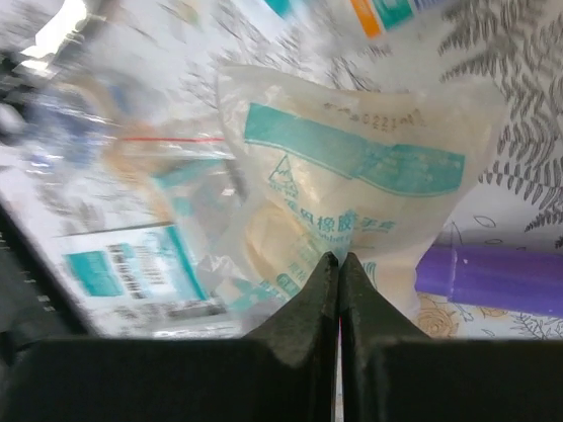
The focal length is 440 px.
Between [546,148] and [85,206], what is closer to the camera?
[546,148]

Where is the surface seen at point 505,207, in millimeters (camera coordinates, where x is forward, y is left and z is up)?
(215, -117, 2)

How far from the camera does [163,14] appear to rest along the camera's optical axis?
0.222m

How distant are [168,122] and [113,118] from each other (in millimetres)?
33

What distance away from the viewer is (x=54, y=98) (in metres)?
0.263

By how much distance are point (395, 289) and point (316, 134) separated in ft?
0.250

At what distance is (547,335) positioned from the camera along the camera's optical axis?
243 millimetres

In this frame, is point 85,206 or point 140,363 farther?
point 85,206

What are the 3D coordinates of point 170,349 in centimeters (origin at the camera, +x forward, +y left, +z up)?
(3.6, 0.8, -1.1)

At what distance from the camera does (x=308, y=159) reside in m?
0.122

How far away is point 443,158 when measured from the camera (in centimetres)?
11.8

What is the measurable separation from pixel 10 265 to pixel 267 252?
0.863ft

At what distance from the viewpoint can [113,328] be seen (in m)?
0.344

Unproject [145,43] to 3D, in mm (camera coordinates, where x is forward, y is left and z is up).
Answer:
(232, 68, 85)

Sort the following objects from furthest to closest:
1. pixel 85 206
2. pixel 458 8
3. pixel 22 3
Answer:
1. pixel 85 206
2. pixel 22 3
3. pixel 458 8

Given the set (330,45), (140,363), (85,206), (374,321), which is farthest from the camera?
(85,206)

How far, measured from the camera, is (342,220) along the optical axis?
0.422ft

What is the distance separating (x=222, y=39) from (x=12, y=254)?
227mm

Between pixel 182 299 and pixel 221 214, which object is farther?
pixel 182 299

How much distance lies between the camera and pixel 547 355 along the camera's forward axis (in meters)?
0.031

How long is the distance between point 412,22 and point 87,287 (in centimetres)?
27.5

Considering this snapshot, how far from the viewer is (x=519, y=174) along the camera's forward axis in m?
0.205

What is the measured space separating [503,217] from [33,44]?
266 millimetres
